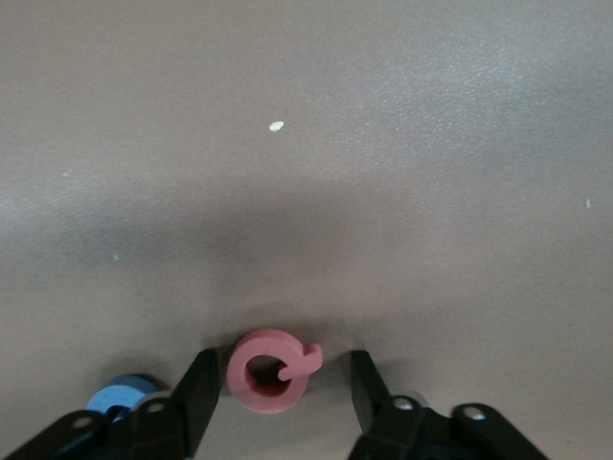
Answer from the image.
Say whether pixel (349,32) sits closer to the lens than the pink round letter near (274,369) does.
Yes

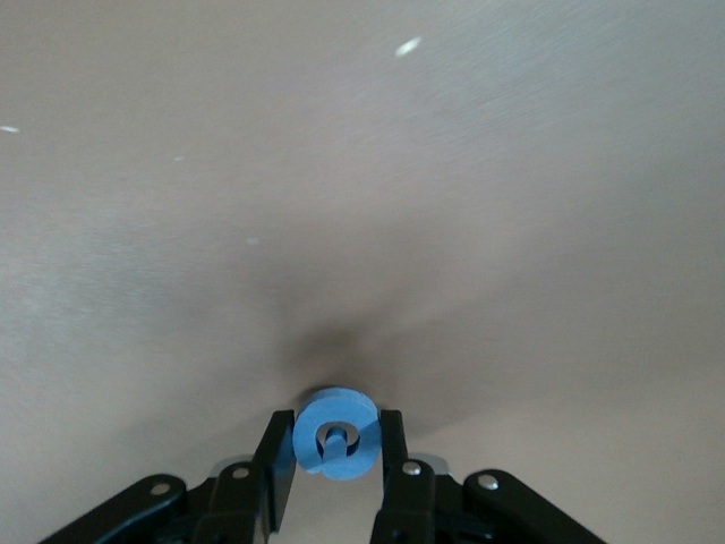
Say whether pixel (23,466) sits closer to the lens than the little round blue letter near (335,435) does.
No

